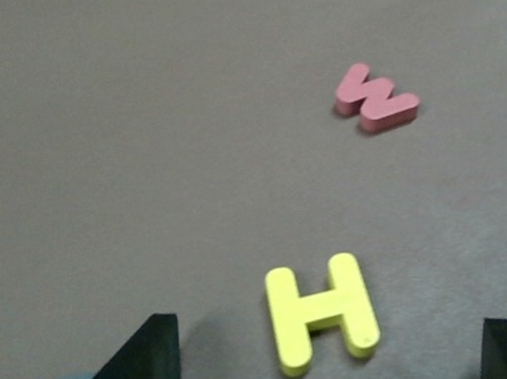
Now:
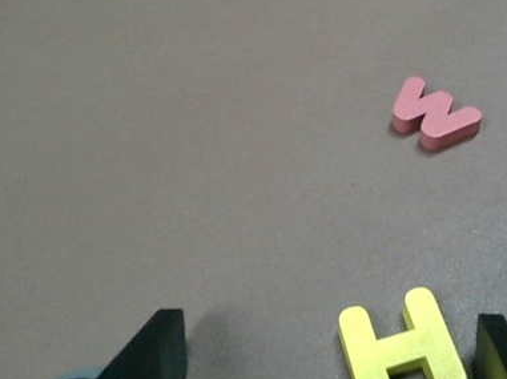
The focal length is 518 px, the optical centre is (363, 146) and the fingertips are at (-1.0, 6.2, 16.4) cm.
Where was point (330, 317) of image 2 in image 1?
[259, 277]
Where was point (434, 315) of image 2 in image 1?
[354, 278]
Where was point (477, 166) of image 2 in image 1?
[411, 149]
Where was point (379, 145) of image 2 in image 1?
[321, 125]
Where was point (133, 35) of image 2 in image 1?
[98, 11]
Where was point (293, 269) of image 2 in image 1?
[229, 233]
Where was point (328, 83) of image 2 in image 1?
[278, 66]
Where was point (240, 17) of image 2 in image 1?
[202, 1]
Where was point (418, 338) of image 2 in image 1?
[338, 297]
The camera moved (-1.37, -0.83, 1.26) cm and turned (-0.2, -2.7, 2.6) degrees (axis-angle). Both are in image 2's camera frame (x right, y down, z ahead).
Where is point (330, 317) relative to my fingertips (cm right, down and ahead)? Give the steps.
Match in image 1: (259, 277)
Lens distortion: small
Corrected for the turn = (259, 277) rotated by (0.2, 2.7, -2.6) degrees = (290, 278)
Shift in x = 290 − 330 = -40 px
Pixels from centre = 290 − 363 = -73 px
Depth = (focal length × move right − pixels from centre × move ahead) ÷ shift = (518 × (-1.37) − (-73) × 1.26) ÷ (-40) = (-709.66 − (-91.98)) ÷ (-40) = -617.68 ÷ (-40) = 15.4 cm
Right of the camera = (x − centre x) × depth ÷ focal length = (330 − 363) × 15.4 ÷ 518 = -1.0 cm
Down from the camera = (y − centre y) × depth ÷ focal length = (317 − 146) × 15.4 ÷ 518 = 5.1 cm
Offset = (right, down, depth) − fingertips = (-1.0, 5.1, 15.4) − (-1.0, 6.2, 16.4) = (0.0, -1.1, -1.0) cm
Is that point where the fingertips would close? maybe
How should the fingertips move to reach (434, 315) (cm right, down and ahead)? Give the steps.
Match in image 1: (354, 278)
Lens distortion: small
Corrected for the turn = (354, 278) rotated by (0.2, 2.7, -2.6) degrees = (384, 276)
Shift in x = 384 − 434 = -50 px
Pixels from centre = 384 − 363 = 21 px
Depth = (focal length × move right − pixels from centre × move ahead) ÷ shift = (518 × (-1.37) − 21 × 1.26) ÷ (-50) = (-709.66 − 26.46) ÷ (-50) = -736.12 ÷ (-50) = 14.7 cm
Right of the camera = (x − centre x) × depth ÷ focal length = (434 − 363) × 14.7 ÷ 518 = 2.0 cm
Down from the camera = (y − centre y) × depth ÷ focal length = (315 − 146) × 14.7 ÷ 518 = 4.8 cm
Offset = (right, down, depth) − fingertips = (2.0, 4.8, 14.7) − (-1.0, 6.2, 16.4) = (3.0, -1.4, -1.7) cm
Is that point where the fingertips would close? maybe
